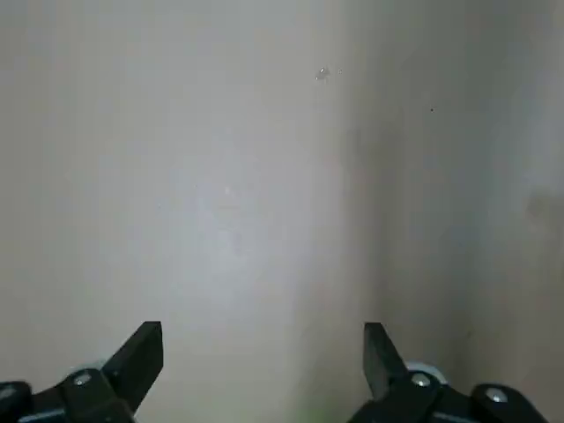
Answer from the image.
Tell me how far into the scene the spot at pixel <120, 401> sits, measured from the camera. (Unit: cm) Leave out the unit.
8.2
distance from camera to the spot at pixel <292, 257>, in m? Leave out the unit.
0.593
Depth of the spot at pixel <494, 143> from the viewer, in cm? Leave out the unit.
53.5
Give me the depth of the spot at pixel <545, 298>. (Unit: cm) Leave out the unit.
58.4
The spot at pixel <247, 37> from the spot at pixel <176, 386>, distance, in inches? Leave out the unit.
25.2
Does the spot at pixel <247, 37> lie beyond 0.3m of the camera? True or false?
true
